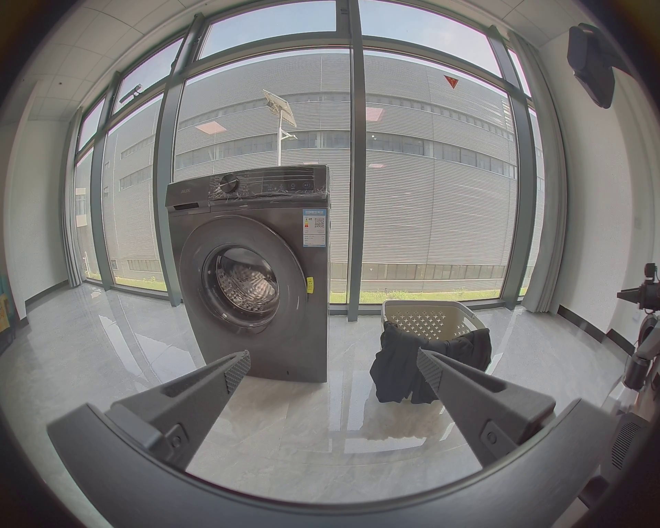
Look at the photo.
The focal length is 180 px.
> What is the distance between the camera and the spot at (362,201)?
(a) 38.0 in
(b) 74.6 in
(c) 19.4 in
(a)
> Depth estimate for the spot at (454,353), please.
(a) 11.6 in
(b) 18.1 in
(b)
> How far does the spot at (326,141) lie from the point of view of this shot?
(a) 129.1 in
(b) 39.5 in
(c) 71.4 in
(b)
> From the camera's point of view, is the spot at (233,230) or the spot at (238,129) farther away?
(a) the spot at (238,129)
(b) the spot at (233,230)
(a)
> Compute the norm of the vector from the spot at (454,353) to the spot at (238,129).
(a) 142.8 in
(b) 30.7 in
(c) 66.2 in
(c)
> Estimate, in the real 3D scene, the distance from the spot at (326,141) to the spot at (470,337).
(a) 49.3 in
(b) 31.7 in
(a)
